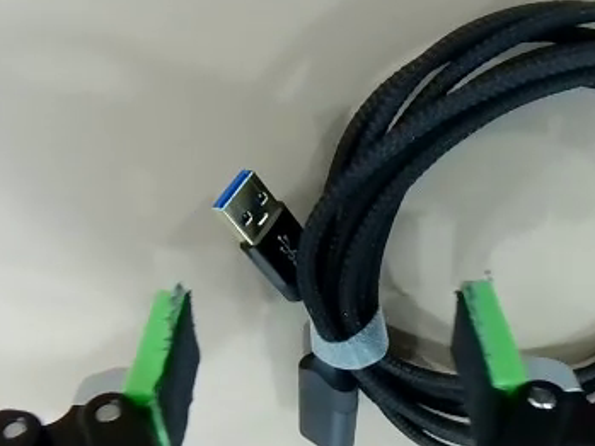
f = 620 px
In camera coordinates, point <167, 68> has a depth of 5 inches.
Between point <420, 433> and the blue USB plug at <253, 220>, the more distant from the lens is point <420, 433>.
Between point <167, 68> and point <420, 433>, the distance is 5 inches.
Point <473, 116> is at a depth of 5 inches.
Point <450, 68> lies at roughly 5 inches from the camera.
